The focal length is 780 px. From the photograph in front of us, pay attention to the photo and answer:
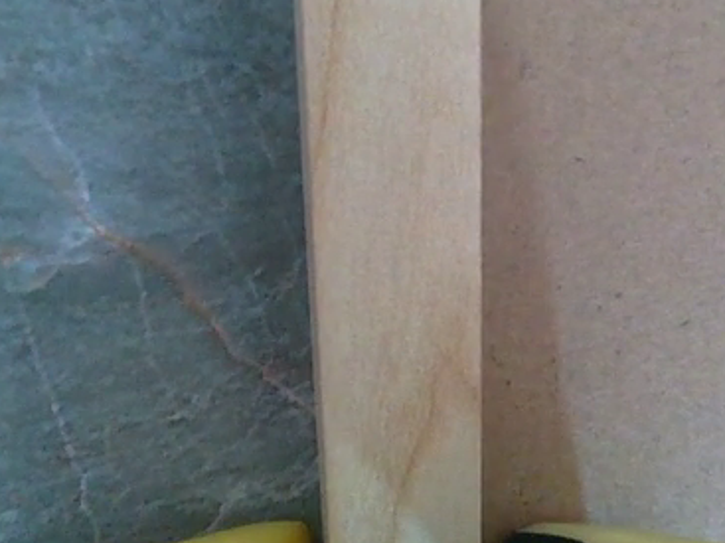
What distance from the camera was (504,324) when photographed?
0.086 m

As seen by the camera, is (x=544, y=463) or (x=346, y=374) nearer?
(x=346, y=374)

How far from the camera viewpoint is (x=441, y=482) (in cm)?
7.5

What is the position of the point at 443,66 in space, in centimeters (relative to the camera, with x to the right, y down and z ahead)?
(0.7, -1.7, 6.5)

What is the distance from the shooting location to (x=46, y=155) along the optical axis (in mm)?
77

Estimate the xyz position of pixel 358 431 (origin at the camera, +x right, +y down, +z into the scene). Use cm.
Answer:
(0.0, 1.5, 7.2)

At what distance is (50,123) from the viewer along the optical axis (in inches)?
3.00

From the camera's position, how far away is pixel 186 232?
8.1 centimetres

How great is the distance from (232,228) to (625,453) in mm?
54

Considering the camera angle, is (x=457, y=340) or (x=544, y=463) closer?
(x=457, y=340)

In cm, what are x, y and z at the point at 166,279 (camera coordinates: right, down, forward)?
(-2.0, 0.1, 8.2)

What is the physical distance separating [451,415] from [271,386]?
0.073 feet

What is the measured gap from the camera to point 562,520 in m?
0.094

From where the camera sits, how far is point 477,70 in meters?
0.065

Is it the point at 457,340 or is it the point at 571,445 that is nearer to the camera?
the point at 457,340

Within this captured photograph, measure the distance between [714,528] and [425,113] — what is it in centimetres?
6.9

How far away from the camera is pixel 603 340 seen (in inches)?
3.48

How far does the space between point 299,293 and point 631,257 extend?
0.123ft

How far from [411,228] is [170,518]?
0.149 feet

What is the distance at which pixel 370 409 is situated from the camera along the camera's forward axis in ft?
0.236
